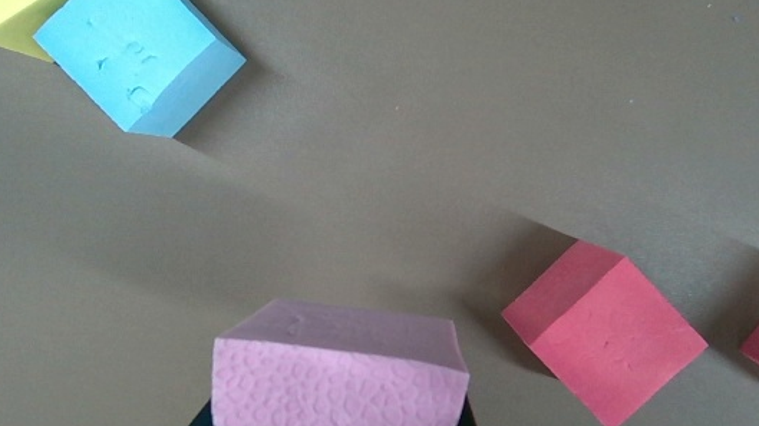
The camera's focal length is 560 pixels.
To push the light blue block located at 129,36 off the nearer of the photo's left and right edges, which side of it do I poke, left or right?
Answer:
right
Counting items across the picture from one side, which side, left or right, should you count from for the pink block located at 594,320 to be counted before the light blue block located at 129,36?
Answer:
right
